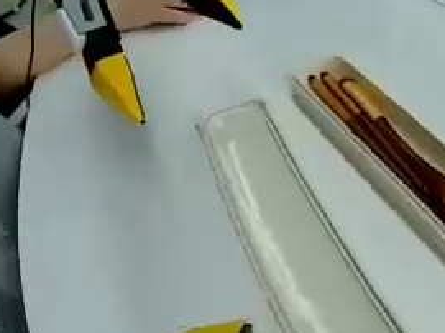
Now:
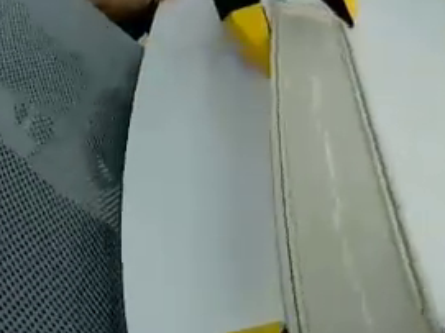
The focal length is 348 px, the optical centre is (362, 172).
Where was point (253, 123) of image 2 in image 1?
[107, 225]
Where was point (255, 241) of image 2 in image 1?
[118, 331]
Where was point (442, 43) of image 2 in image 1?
[263, 133]
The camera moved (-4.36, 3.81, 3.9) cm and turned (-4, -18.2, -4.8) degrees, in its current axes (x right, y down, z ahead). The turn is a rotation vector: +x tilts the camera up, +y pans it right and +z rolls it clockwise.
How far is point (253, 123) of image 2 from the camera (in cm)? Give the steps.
In image 1: (107, 225)
Lens distortion: too large to triangulate
Depth ≈ 19.7 cm
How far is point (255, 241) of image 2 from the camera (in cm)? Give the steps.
In image 1: (118, 331)
Lens distortion: too large to triangulate
Depth ≈ 15.3 cm
